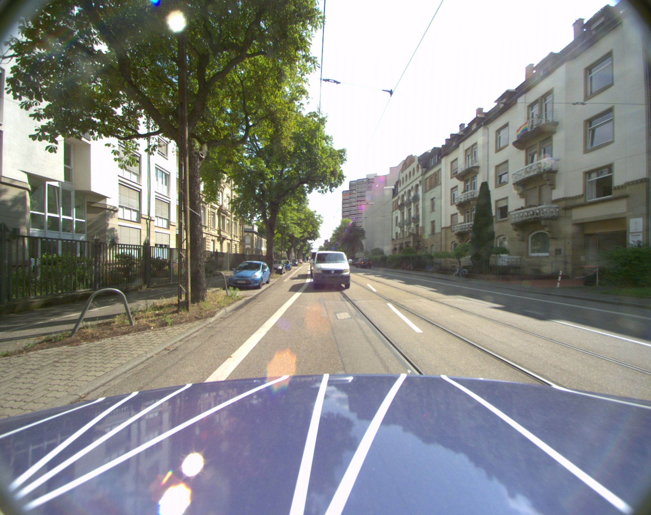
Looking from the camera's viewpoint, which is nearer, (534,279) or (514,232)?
(534,279)

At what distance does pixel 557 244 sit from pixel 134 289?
26.3 m

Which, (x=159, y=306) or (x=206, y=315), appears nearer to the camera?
(x=206, y=315)

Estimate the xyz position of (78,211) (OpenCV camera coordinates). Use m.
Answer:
(-16.16, -3.13, 14.91)

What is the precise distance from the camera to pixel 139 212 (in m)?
18.1

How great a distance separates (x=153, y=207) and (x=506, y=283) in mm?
27838

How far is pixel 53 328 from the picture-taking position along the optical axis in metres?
5.23

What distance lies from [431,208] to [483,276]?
2131cm

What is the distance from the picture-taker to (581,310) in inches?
307

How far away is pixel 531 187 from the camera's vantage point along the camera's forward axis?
742 inches

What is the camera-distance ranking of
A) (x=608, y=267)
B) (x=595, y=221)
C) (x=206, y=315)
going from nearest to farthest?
1. (x=206, y=315)
2. (x=608, y=267)
3. (x=595, y=221)

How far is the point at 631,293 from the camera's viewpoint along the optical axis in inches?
382

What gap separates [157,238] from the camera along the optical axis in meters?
20.1

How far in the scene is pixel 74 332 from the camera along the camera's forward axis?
5.04m

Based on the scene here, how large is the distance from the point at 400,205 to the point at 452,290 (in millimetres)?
35390

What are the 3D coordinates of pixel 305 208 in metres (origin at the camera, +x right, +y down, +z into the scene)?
(-3.15, -7.59, 33.88)

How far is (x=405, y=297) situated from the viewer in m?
9.82

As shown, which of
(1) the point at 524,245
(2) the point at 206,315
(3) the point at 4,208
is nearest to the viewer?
(2) the point at 206,315

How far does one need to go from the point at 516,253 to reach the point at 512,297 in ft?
44.3

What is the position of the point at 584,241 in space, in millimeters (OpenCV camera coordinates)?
(18042, -1282, 16038)

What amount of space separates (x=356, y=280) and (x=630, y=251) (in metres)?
15.0

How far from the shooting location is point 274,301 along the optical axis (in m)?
9.18

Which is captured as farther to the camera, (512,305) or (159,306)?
(512,305)
